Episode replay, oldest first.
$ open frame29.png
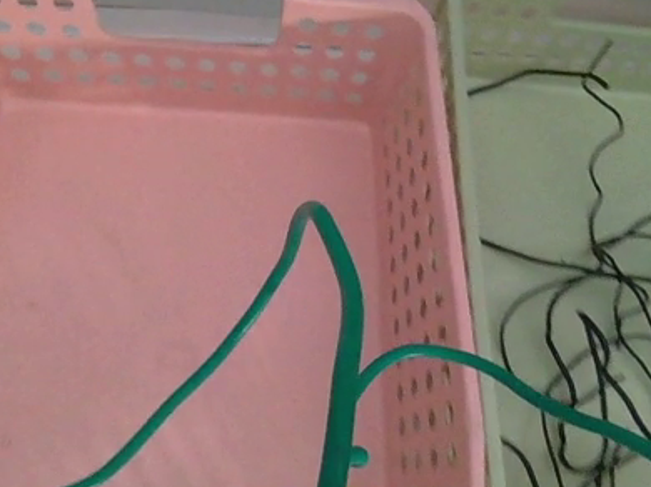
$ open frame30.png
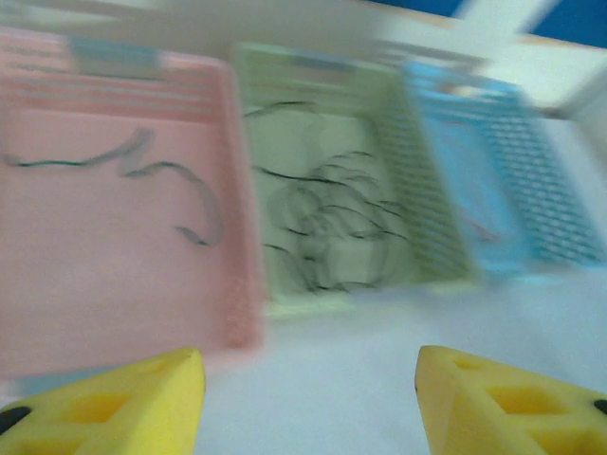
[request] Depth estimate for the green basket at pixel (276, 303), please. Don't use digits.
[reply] Twenty-eight centimetres
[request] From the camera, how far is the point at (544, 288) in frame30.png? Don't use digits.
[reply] Forty-nine centimetres
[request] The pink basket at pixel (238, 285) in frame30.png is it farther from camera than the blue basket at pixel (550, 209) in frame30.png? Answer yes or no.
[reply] No
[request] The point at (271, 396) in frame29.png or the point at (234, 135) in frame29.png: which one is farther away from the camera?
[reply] The point at (234, 135) in frame29.png
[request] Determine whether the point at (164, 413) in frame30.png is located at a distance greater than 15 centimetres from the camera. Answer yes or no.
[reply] No
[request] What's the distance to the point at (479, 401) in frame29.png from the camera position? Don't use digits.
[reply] Twenty-three centimetres
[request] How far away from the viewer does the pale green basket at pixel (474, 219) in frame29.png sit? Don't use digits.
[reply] Twenty-five centimetres
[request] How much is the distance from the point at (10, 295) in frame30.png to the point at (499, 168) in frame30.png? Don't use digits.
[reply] Sixty-one centimetres
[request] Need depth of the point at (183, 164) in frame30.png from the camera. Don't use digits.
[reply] Thirty-nine centimetres
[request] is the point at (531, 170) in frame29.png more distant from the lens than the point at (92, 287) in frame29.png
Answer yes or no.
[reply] Yes
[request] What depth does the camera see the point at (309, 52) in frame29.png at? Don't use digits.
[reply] Thirty centimetres
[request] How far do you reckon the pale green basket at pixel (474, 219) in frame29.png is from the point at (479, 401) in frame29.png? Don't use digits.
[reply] Seven centimetres
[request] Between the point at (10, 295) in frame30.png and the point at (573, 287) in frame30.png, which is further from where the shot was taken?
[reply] The point at (573, 287) in frame30.png
